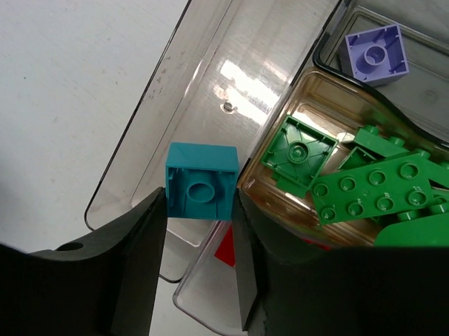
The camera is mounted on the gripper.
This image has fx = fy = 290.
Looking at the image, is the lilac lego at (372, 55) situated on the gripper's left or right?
Right
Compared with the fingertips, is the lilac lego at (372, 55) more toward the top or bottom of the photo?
Top
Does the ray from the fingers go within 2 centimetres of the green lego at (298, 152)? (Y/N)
N
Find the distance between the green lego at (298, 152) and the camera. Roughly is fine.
17 centimetres
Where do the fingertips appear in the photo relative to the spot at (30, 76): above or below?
Below
